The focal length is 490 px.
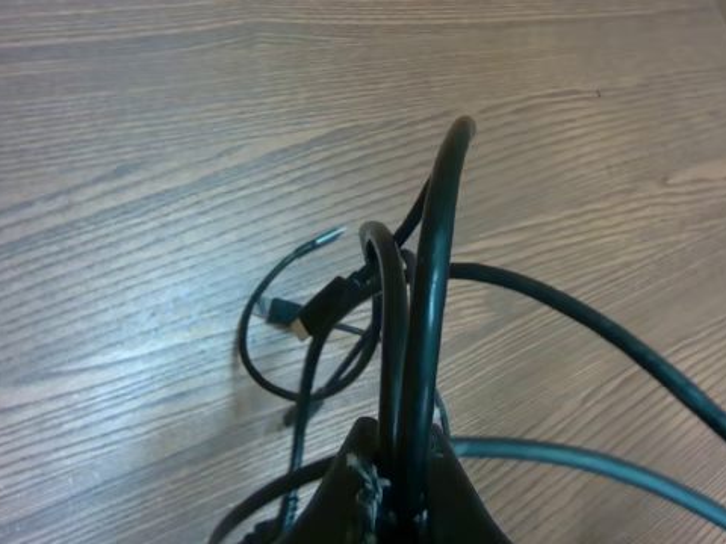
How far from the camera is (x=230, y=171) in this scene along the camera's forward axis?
0.367 meters

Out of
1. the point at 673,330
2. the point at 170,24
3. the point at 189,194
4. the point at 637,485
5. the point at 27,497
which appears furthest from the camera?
the point at 673,330

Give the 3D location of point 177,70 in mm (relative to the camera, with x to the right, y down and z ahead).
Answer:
(-135, -148, 373)

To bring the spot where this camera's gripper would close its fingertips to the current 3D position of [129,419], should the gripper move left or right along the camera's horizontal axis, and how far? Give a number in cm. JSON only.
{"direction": "left", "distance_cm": 14.9}

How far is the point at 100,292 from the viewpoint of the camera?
32.4 cm

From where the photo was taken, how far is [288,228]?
14.58 inches

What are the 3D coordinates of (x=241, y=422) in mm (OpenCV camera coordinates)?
(-79, 99, 330)

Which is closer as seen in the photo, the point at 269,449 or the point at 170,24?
the point at 269,449

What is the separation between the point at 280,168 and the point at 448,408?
0.225 meters

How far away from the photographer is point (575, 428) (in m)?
0.406

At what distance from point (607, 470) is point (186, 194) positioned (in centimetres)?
40.4

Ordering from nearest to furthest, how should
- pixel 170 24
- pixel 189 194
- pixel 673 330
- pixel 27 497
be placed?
1. pixel 27 497
2. pixel 189 194
3. pixel 170 24
4. pixel 673 330

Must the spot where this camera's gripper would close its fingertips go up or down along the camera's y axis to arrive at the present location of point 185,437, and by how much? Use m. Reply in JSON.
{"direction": "down", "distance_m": 0.070}

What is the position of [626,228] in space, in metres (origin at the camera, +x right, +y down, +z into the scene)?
(0.270, -0.044, 0.479)

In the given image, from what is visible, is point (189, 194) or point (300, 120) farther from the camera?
point (300, 120)

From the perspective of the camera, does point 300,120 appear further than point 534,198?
No

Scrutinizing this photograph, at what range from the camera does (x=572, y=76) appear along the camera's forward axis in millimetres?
505

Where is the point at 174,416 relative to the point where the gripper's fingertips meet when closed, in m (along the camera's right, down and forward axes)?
(-0.125, 0.057, 0.225)

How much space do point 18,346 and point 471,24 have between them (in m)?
0.455

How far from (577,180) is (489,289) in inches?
6.38

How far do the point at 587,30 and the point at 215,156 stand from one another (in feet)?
1.434

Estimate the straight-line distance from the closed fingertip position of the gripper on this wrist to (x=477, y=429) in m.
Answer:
0.310

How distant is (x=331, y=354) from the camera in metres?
0.359

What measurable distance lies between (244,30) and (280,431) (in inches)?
12.07

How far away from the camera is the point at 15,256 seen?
1.032 ft

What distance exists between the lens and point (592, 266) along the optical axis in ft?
1.487

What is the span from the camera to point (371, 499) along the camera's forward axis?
7.2cm
